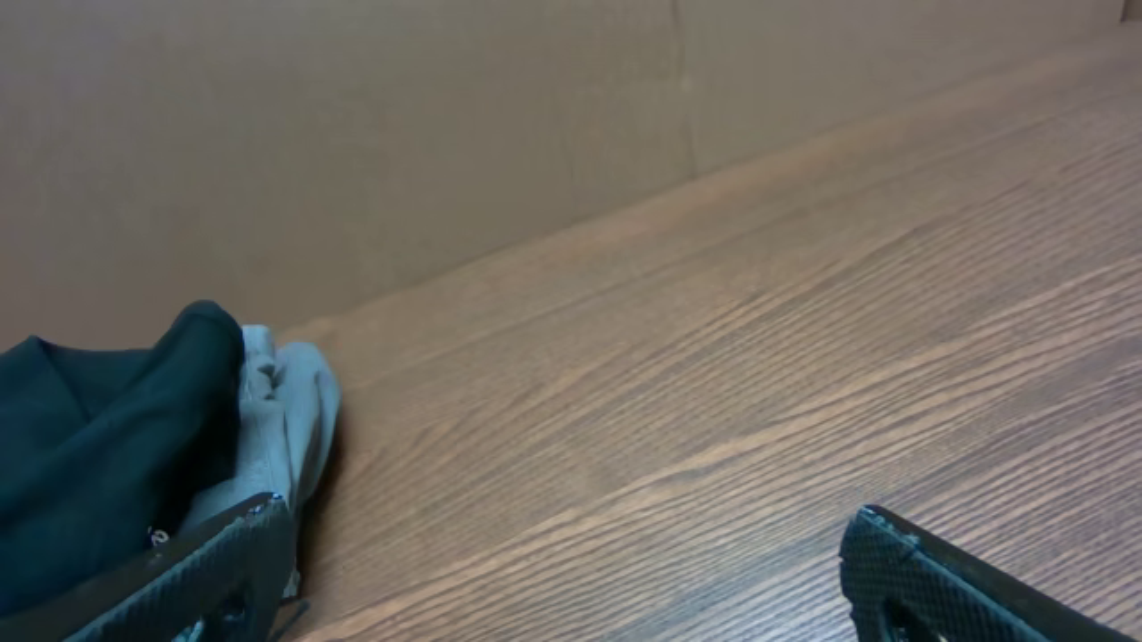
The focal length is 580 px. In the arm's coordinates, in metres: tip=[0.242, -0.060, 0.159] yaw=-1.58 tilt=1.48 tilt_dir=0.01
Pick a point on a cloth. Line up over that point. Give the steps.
Cloth: at (116, 418)
Where the gripper would land: below the picture
Offset right in the picture ≈ -0.202 m
Offset up in the picture ≈ 0.120 m
Picture right, in the arm's axes = (cos(yaw), sin(yaw)) = (cos(-1.58), sin(-1.58)) = (-0.009, -1.000)
Picture up, in the arm's axes = (-sin(yaw), cos(yaw)) = (1.000, -0.009)
Move = offset right · picture right + offset up · picture up = -0.202 · (-0.009, -1.000) + 0.120 · (1.000, -0.009) = (0.122, 0.201) m
Target = tip + move = (0.242, -0.060) + (0.122, 0.201) = (0.364, 0.141) m
Length of the move = √(0.122² + 0.201²) = 0.235 m
Lined up already (within 0.02 m)? 0.235 ≥ 0.02, so no
